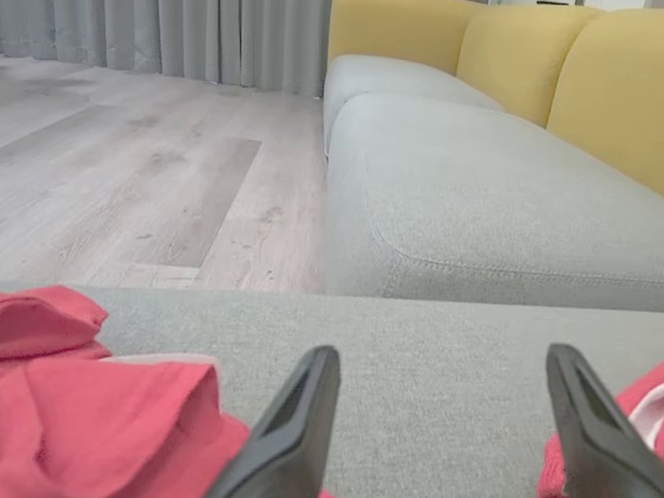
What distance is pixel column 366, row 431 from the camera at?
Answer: Its depth is about 22.2 cm.
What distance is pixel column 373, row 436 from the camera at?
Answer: Its depth is about 21.9 cm.
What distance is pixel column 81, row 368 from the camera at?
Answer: Its depth is about 17.1 cm.
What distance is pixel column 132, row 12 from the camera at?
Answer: Its depth is about 336.5 cm.
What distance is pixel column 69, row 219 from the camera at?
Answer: Its depth is about 137.9 cm.
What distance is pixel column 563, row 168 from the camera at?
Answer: Its depth is about 82.8 cm.
